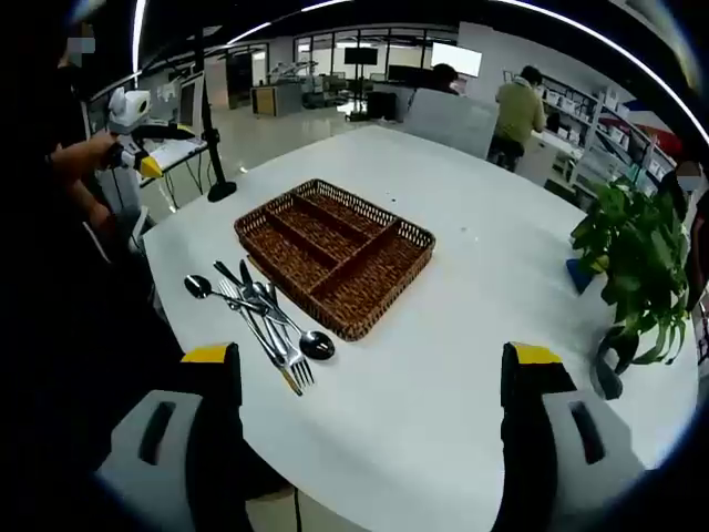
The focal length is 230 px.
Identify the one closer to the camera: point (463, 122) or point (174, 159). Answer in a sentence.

The nearer to the camera, of point (463, 122) and point (174, 159), is point (174, 159).

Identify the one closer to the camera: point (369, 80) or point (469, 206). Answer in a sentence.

The nearer to the camera, of point (369, 80) and point (469, 206), is point (469, 206).

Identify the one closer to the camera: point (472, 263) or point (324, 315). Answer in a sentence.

The nearer to the camera, of point (472, 263) and point (324, 315), is point (324, 315).

